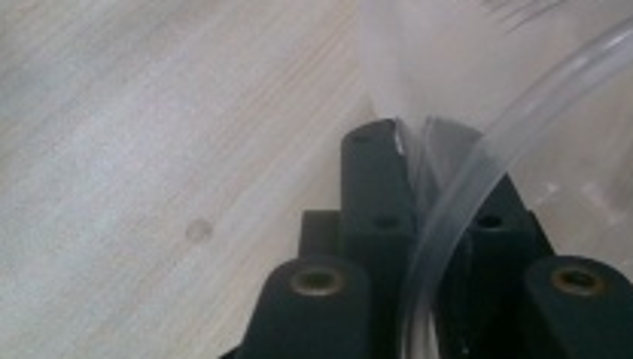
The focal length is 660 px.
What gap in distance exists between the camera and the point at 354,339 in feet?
0.212

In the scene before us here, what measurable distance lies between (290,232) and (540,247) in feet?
0.318

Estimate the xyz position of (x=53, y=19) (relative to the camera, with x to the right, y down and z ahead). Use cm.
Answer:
(-6.7, -4.1, 16.9)

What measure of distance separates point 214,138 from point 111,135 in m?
0.026

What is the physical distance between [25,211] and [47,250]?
0.034 feet

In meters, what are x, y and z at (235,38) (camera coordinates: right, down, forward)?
(-0.023, -0.040, 0.185)

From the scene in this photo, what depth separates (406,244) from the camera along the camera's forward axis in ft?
0.263

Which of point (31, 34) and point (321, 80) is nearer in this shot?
point (31, 34)

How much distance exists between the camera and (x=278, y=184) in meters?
0.174

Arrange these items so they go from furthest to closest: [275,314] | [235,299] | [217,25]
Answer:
[217,25], [235,299], [275,314]

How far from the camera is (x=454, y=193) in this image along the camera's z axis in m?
0.082

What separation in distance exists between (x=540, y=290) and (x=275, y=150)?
11.4cm

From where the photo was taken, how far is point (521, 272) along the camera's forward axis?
76mm

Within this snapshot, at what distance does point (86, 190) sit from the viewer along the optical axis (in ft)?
0.516

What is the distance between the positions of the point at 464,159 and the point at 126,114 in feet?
0.350

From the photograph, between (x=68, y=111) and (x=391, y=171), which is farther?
(x=68, y=111)

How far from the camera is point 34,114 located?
0.521ft

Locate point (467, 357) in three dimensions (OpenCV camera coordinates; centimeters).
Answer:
(1.8, 2.2, 8.1)

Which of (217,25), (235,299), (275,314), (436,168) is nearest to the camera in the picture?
(275,314)

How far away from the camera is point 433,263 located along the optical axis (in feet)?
0.270

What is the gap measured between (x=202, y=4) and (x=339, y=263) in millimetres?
128

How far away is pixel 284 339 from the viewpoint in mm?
65
